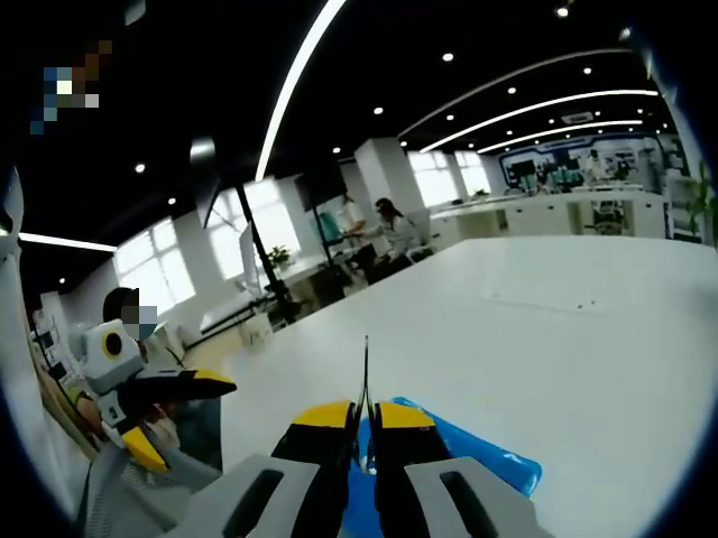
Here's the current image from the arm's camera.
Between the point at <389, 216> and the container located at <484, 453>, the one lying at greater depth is the point at <389, 216>.
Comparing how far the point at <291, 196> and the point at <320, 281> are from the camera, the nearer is the point at <320, 281>.
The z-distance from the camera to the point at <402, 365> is 0.36 m.
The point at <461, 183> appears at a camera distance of 5.08 m.
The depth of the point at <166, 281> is 3.13 m.
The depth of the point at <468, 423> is 0.21 m.
